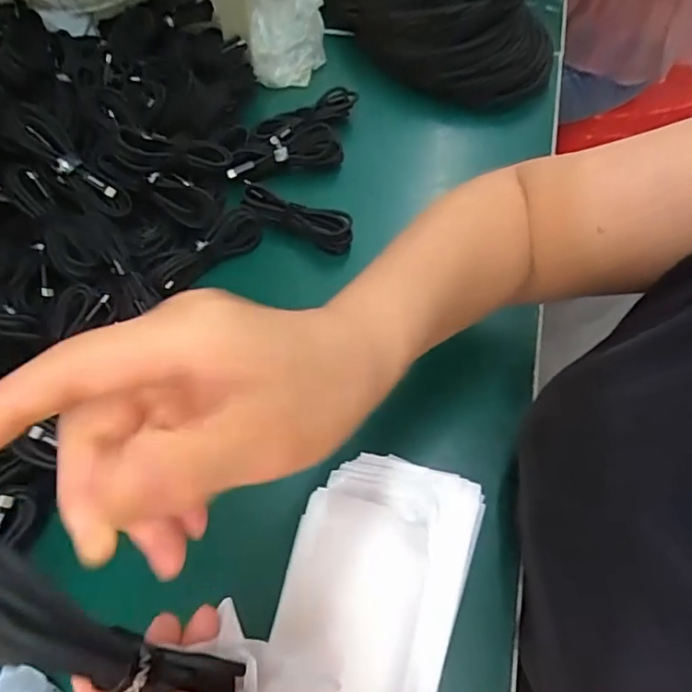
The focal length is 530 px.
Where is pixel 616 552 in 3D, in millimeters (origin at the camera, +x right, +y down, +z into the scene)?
(113, 87, 230)

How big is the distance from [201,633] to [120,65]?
471 mm

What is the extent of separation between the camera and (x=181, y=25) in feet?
1.760

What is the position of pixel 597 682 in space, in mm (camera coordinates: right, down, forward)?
(101, 136, 221)

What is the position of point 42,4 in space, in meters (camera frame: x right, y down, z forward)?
(-0.274, -0.308, 0.468)

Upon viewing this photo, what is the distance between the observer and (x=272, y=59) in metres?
0.555

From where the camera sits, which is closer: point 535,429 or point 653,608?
point 653,608

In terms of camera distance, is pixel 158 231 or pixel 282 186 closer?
pixel 158 231

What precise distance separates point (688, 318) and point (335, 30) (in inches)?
21.21

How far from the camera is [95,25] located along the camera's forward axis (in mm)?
544

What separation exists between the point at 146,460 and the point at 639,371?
8.33 inches

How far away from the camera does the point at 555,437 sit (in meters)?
0.277

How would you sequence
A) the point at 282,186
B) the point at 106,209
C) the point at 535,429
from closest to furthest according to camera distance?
the point at 535,429, the point at 106,209, the point at 282,186

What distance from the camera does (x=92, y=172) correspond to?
43.0 cm

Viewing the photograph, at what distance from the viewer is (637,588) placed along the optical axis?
21.9 cm

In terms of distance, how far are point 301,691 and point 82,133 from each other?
44.4cm

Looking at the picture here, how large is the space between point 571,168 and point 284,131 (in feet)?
0.998

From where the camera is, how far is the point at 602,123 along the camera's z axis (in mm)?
1070

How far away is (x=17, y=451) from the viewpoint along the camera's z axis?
33.6cm

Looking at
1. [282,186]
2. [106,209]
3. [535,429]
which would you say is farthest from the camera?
[282,186]

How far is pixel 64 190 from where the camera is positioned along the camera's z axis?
1.403 feet

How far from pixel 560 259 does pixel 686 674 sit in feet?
0.640

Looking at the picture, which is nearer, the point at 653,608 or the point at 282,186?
the point at 653,608
